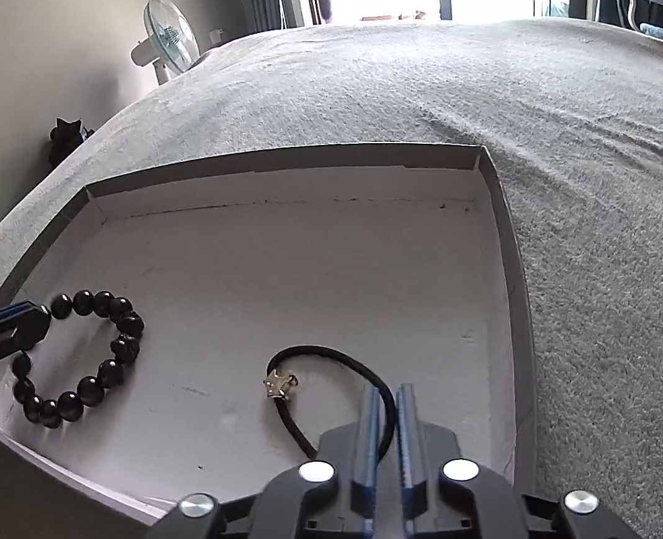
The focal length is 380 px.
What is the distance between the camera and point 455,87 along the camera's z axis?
349 mm

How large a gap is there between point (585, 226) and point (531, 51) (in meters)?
0.445

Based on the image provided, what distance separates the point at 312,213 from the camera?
219mm

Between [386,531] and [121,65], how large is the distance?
1923 millimetres

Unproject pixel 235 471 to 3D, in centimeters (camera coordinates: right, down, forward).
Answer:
(-3.7, 7.2, 12.3)

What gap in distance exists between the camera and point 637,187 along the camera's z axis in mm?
189

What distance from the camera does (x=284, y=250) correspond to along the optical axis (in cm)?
20.2

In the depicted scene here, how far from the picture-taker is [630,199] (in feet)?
0.593

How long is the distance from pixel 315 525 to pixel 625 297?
16.0 cm

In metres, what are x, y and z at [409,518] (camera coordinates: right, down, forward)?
(0.015, 0.051, 0.065)

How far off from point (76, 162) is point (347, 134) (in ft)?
1.336

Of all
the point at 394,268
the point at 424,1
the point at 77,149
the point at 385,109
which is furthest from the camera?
the point at 424,1

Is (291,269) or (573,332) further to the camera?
(291,269)

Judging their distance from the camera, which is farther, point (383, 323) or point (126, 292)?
point (126, 292)

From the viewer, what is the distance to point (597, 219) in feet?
0.573

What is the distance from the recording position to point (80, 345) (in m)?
0.183

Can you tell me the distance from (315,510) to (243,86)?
526 millimetres

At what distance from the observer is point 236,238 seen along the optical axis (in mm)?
219

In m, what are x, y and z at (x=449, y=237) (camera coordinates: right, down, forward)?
(0.058, -0.016, 0.183)

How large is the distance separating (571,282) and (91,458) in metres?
0.235

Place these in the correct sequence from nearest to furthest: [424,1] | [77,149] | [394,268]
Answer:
[394,268], [77,149], [424,1]

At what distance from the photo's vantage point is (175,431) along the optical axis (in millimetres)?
139

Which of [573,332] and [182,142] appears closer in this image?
[573,332]
